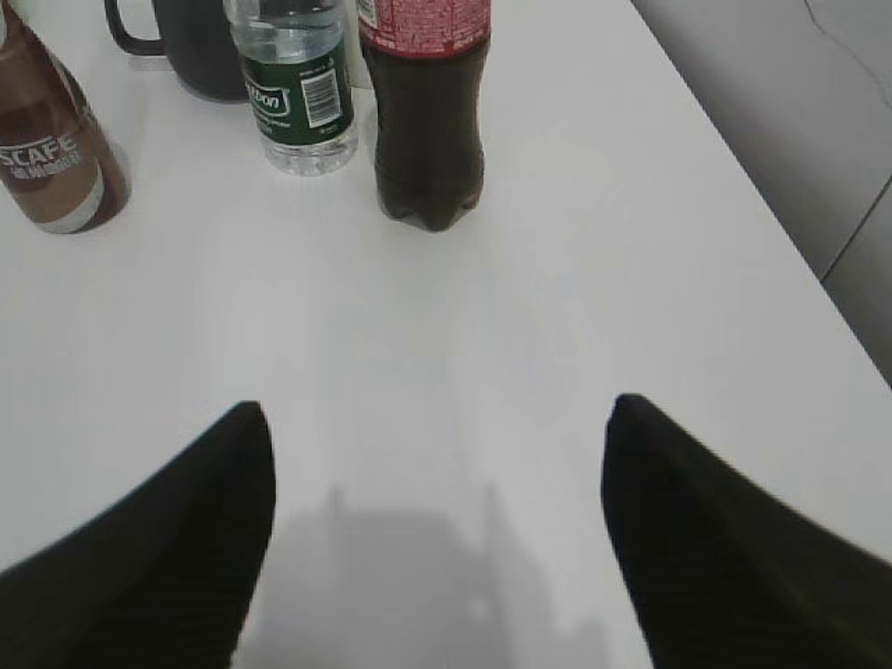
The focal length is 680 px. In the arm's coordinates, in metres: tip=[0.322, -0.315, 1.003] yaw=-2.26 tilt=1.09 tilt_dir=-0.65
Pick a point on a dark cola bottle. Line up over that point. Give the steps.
Dark cola bottle: at (425, 105)
Where the gripper would land: below the image
Error right in the image: about -0.010 m
Error up in the image: about 0.233 m
Image right, in the arm's axes = (cos(yaw), sin(yaw)) = (cos(-2.26), sin(-2.26)) = (-0.636, -0.772)
Image up, in the arm's axes = (-sin(yaw), cos(yaw)) = (0.772, -0.636)
Move = error right * image right + error up * image up = -0.010 * (-0.636, -0.772) + 0.233 * (0.772, -0.636) = (0.186, -0.140) m
Target = tip + move = (0.322, -0.315) + (0.186, -0.140) = (0.508, -0.455) m
Distance to move = sqrt(0.186^2 + (-0.140)^2) = 0.233 m
Lined up before the move (within 0.02 m)? 0.233 >= 0.02, so no
